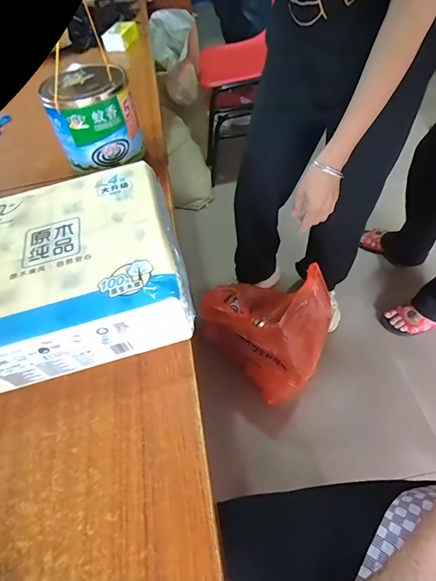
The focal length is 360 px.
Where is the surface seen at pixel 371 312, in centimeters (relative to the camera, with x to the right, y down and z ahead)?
(46.7, 6.6, 108.7)

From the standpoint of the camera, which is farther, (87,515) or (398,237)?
(398,237)

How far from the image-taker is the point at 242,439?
3.199 feet

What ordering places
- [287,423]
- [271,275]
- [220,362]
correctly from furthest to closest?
[271,275], [220,362], [287,423]

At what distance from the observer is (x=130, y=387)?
41.6 cm

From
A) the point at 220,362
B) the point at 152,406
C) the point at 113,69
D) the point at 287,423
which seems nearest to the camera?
the point at 152,406

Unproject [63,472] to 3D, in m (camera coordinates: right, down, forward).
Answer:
(-0.159, 0.187, 0.366)

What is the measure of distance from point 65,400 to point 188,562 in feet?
0.700

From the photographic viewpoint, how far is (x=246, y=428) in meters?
0.981

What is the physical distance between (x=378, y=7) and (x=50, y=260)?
1.746ft

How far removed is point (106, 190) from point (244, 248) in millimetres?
575

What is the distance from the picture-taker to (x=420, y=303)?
1013mm

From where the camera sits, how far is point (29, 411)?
410 mm

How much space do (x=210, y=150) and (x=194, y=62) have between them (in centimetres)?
31.8

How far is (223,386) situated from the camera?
1022 millimetres

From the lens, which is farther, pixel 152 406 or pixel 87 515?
pixel 152 406

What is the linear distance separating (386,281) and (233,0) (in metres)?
1.392

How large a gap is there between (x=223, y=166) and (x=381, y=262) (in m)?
0.761

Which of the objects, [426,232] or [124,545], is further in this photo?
[426,232]

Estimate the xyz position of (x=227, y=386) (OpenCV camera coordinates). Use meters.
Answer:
(0.028, 0.273, 1.019)

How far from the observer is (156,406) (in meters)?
0.397

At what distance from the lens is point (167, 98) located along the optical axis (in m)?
1.299

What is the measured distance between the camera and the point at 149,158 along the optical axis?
2.264ft
